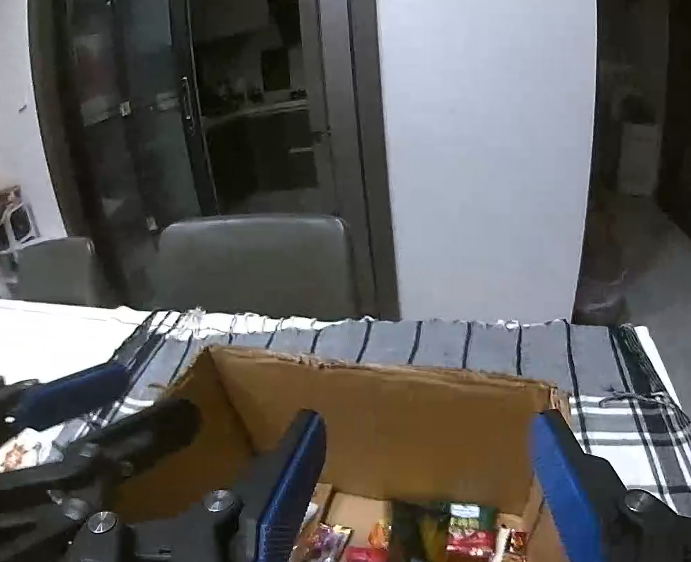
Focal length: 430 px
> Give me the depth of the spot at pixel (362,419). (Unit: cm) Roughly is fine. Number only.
26
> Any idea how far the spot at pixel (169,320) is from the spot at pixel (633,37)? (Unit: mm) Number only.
3458
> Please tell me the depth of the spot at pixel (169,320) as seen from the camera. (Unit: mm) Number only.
625
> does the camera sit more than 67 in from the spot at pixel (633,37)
Yes.
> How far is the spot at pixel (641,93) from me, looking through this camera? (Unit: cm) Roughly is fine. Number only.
242
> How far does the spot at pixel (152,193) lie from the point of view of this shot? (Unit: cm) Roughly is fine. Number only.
165
